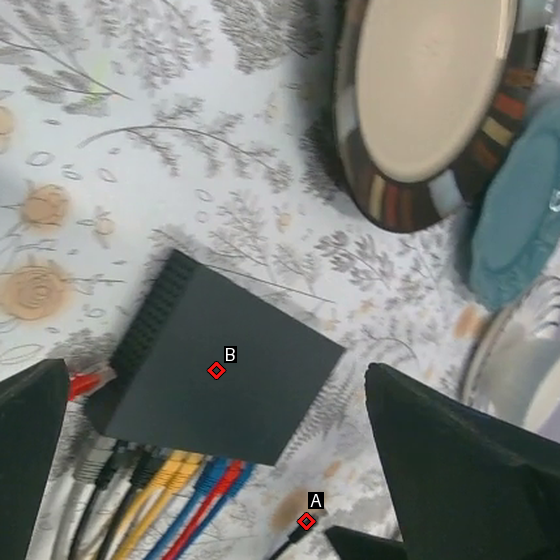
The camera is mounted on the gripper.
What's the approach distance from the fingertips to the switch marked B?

7.5 cm

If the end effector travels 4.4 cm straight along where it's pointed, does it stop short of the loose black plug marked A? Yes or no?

Yes

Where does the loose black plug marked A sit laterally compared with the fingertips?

Right: 7.9 cm

